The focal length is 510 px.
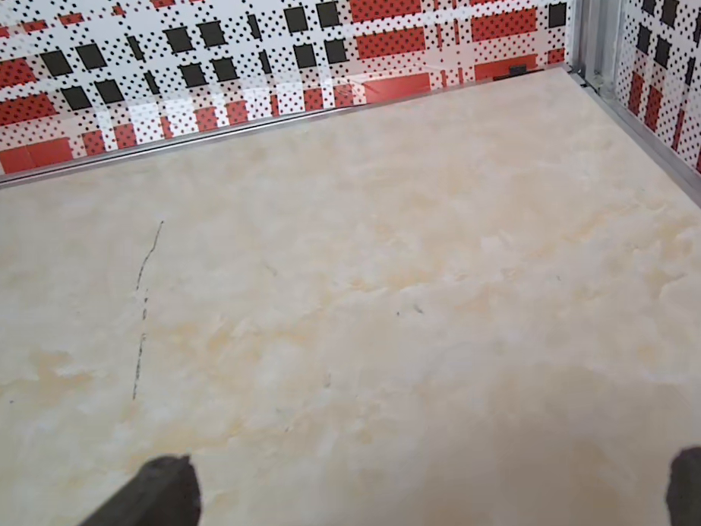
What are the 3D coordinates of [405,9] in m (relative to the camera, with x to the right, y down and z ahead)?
(0.056, -0.233, 0.478)

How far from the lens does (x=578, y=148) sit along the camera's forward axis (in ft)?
1.242

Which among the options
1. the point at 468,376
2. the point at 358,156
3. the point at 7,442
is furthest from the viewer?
the point at 358,156

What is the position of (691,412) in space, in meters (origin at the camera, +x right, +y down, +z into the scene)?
(0.160, 0.065, 0.225)

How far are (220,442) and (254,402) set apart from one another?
23mm

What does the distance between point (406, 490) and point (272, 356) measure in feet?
0.349

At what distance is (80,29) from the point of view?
0.483m

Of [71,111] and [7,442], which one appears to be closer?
[7,442]

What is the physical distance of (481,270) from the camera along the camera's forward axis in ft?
1.035

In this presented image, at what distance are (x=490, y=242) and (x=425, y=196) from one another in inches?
2.75

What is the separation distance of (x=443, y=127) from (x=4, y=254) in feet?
1.160

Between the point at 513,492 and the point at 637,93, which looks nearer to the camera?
the point at 513,492

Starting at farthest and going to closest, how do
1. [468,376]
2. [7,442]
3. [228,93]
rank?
[228,93] > [7,442] > [468,376]

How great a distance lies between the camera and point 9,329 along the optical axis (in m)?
0.366

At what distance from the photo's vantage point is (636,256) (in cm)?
29.5

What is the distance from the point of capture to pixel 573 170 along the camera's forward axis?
14.28 inches

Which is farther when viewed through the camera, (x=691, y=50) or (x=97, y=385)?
(x=691, y=50)

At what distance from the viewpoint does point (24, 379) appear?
1.088 ft

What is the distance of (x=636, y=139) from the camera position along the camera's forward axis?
15.17 inches

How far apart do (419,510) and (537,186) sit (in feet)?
0.742

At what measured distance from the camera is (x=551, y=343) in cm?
26.8

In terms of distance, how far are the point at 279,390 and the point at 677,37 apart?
396 millimetres

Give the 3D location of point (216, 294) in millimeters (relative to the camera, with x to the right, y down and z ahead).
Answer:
(-83, 17, 351)
